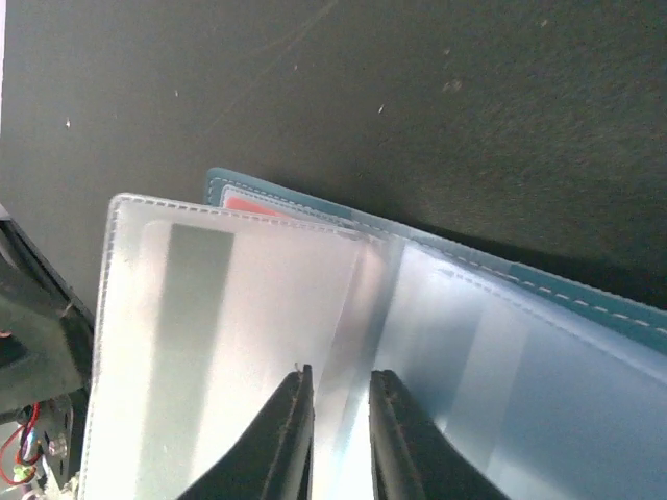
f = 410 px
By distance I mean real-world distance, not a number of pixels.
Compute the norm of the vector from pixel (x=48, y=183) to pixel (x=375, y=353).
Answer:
About 33.4 centimetres
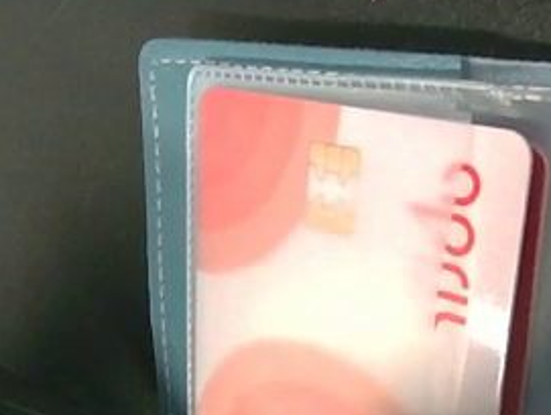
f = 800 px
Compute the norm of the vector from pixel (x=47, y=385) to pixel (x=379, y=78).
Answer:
About 11.7 centimetres
